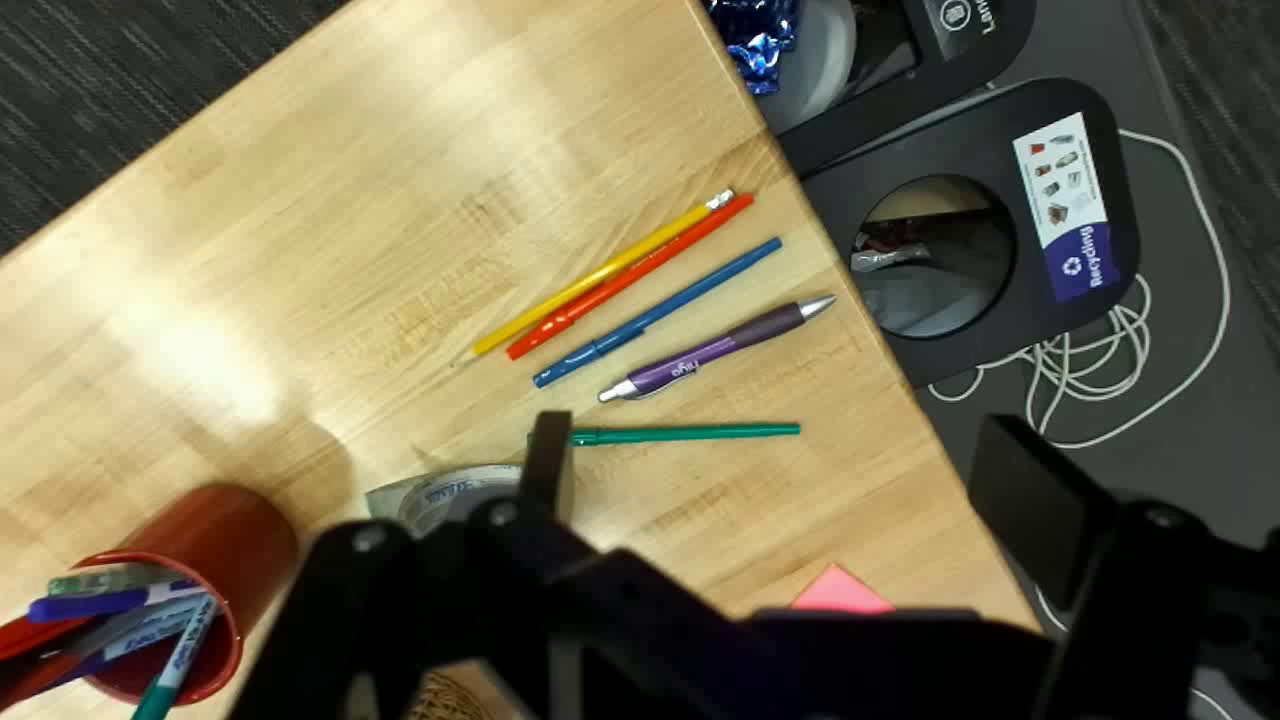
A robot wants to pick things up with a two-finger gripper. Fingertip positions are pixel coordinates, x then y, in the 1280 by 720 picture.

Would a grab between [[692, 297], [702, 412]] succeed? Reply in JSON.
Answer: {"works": true}

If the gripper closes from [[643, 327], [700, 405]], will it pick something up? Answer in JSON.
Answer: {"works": true}

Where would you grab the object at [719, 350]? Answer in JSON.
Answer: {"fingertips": [[700, 319], [723, 371]]}

